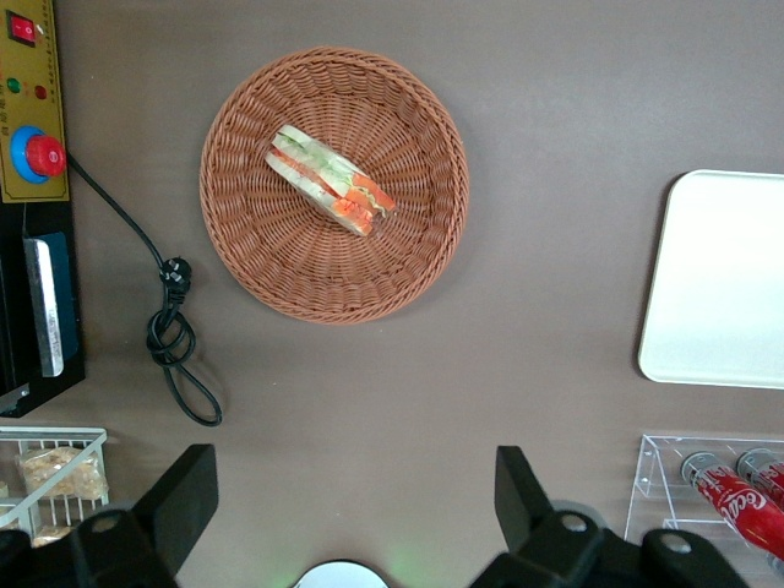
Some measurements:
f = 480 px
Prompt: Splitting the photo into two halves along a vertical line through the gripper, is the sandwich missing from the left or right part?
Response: right

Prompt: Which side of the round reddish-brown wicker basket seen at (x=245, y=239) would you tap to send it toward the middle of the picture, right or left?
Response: left

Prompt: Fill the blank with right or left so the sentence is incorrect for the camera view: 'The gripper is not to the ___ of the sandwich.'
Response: right

